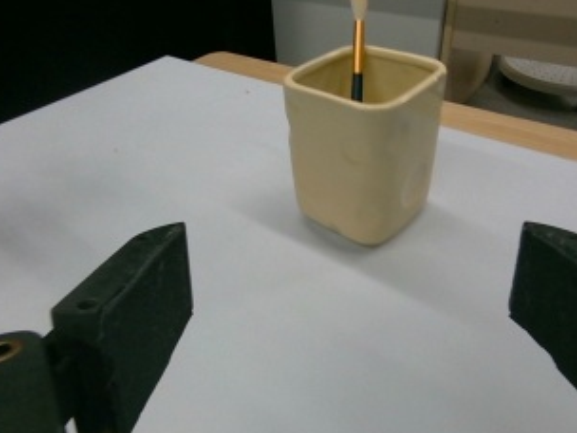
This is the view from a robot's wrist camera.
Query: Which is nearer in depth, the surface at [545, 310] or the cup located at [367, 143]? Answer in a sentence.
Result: Looking at the surface at [545, 310] and the cup located at [367, 143], the camera sits closer to the surface at [545, 310].
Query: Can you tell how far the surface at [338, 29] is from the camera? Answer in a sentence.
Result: The estimated depth of the surface at [338, 29] from the camera is 158.1 cm.
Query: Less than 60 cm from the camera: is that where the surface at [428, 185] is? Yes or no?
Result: yes
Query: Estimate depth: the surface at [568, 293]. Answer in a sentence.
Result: The estimated depth of the surface at [568, 293] from the camera is 7.9 cm.
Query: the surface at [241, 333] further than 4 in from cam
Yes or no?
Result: yes
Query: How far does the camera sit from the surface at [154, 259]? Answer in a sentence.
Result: The range from the camera to the surface at [154, 259] is 8.1 cm.
